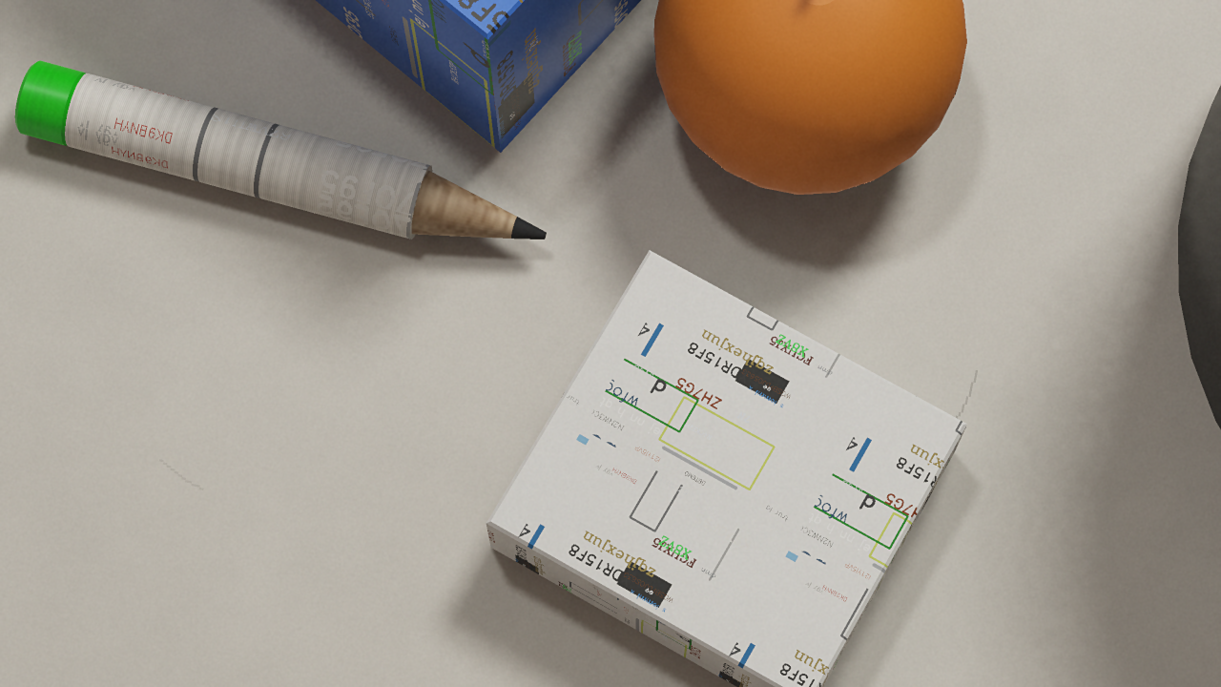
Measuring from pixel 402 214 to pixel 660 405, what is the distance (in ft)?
0.269

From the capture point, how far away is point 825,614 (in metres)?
0.700

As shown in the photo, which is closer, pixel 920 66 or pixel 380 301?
pixel 920 66

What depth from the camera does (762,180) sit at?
72.5cm

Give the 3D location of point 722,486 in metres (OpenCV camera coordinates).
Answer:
(0.026, 0.033, 0.709)

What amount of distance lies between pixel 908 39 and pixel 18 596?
0.250 metres

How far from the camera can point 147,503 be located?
73.8 cm

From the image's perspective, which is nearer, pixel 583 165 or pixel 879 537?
pixel 879 537

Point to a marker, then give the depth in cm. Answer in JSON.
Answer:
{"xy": [254, 156], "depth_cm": 74.2}

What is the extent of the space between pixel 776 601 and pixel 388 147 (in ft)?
0.511

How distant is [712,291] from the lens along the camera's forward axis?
0.721 metres

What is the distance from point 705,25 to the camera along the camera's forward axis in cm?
70.6

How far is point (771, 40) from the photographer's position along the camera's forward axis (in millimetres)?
698

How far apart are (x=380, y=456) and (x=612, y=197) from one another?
0.087 meters

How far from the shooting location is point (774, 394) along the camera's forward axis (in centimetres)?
71.4

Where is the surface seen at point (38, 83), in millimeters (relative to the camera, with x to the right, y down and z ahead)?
(-140, -64, 747)

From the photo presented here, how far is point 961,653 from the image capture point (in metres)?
0.727
